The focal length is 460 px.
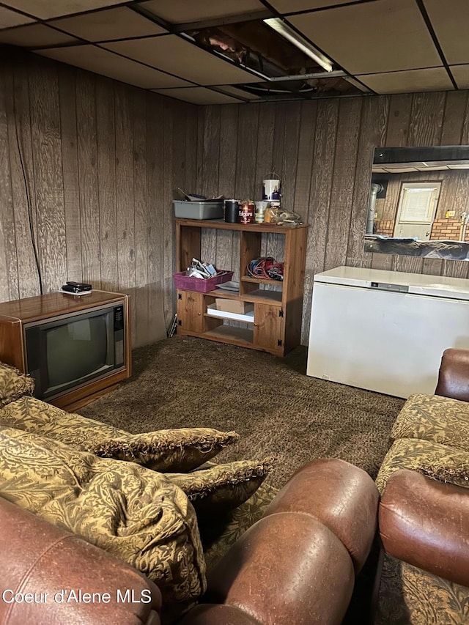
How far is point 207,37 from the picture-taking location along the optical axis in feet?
7.74

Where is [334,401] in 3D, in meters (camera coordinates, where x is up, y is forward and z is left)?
(-0.59, 3.03, -0.66)

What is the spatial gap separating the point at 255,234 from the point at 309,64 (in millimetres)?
1507

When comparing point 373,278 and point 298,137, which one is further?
point 298,137

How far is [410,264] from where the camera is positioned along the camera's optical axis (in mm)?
3531

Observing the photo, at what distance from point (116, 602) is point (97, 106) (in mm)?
3339

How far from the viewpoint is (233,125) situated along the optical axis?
13.4 ft

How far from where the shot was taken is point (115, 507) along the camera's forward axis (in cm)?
76

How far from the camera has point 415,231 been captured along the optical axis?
344 cm

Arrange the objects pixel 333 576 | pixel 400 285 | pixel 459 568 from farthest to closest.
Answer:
pixel 400 285 → pixel 459 568 → pixel 333 576

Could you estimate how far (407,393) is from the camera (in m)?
3.06

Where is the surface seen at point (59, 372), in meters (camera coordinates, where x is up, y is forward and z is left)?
(-0.35, 2.67, 1.01)

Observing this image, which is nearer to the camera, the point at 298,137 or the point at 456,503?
the point at 456,503

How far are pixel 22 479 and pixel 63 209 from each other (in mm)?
2660

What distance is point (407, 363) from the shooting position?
3020mm

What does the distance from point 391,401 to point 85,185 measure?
2577 mm

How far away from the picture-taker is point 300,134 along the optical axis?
3.80 meters

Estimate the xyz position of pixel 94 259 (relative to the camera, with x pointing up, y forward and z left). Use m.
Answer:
(0.39, 3.43, 1.04)

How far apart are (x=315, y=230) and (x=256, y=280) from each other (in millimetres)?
650

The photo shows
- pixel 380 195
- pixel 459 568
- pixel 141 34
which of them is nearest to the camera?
pixel 459 568

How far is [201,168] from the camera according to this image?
4.32 meters

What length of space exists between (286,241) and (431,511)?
2742 millimetres

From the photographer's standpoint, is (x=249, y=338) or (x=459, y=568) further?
(x=249, y=338)
